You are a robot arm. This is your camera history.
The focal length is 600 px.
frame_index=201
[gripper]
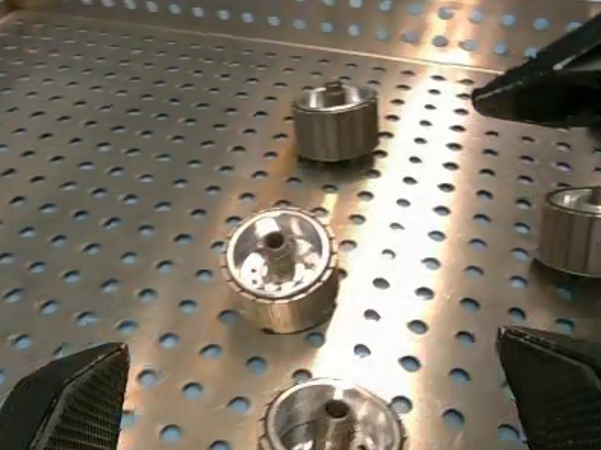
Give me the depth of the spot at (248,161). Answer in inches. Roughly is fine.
10
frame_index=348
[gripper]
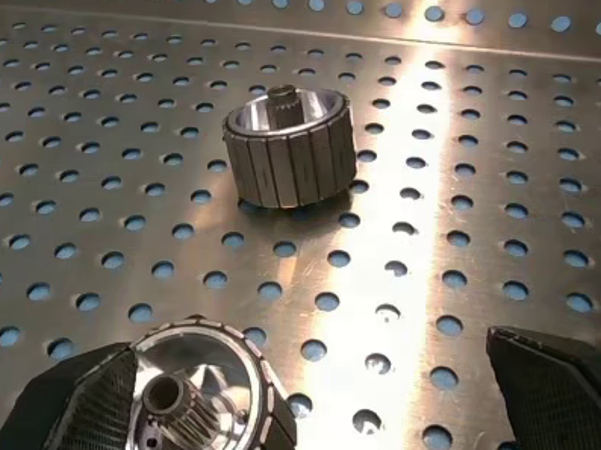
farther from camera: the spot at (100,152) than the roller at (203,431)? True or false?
True
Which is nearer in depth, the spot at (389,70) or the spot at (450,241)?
spot at (450,241)
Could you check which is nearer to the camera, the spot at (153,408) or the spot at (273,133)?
spot at (153,408)
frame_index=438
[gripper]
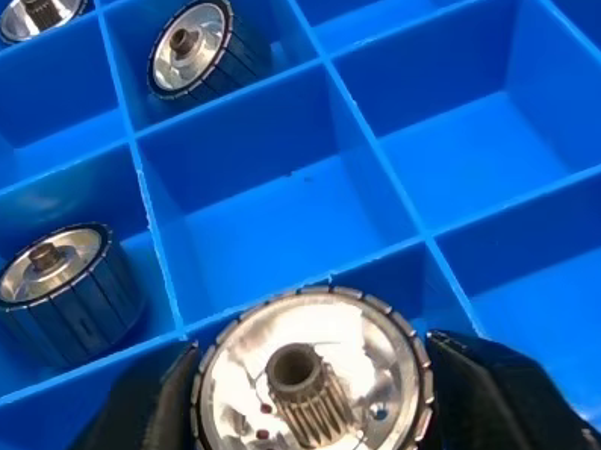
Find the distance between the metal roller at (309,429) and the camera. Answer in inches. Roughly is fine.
4
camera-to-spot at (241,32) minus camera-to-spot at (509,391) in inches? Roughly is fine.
4
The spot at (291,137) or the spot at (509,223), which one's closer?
spot at (509,223)
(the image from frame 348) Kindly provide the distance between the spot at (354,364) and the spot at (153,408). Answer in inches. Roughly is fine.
2
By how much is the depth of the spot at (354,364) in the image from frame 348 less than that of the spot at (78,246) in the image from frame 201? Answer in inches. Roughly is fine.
3
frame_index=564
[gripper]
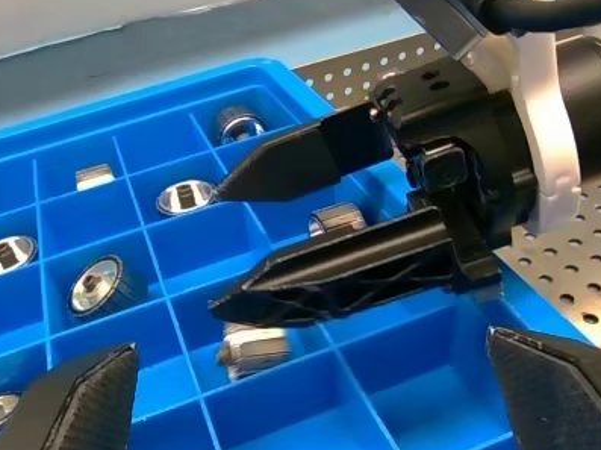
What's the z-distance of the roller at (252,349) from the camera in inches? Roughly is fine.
9
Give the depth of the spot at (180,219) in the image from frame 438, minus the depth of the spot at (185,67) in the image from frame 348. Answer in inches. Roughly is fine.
-3
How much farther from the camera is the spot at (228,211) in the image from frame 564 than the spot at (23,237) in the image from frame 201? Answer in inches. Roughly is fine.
3
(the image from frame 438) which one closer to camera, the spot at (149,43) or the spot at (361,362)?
spot at (361,362)
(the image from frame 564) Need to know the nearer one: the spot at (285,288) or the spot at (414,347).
spot at (285,288)
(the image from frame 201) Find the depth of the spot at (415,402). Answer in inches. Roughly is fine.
7
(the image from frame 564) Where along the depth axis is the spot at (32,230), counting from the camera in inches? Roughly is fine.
12
